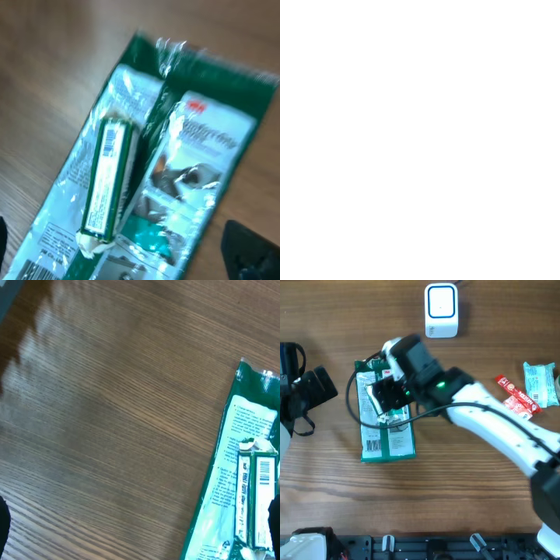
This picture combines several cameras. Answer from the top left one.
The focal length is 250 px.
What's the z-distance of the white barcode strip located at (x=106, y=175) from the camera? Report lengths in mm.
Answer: 193 millimeters.
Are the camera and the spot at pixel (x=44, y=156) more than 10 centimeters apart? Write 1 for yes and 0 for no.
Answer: 1
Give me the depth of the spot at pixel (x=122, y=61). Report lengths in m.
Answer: 0.247 meters.
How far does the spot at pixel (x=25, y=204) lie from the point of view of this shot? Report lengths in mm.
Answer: 243 millimeters.
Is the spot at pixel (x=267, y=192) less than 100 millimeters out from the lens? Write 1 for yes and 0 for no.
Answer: 0
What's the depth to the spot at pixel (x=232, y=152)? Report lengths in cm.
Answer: 21.1 centimeters.
